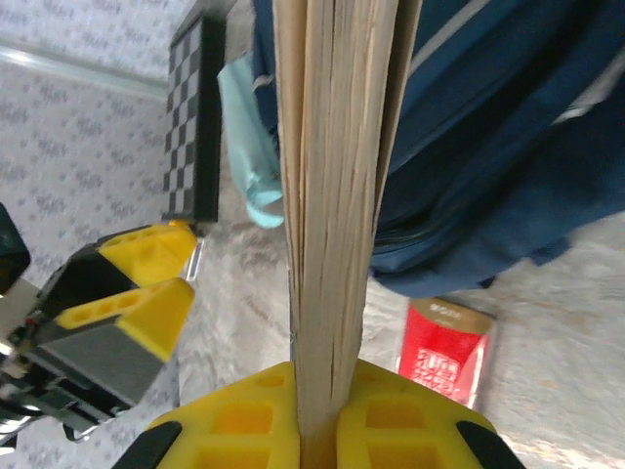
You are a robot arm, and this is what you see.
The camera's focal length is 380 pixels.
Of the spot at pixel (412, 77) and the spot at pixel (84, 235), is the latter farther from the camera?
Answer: Yep
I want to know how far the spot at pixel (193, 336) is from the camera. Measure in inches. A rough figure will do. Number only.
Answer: 29
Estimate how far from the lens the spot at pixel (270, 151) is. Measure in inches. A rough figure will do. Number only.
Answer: 18
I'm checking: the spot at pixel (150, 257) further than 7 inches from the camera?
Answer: Yep
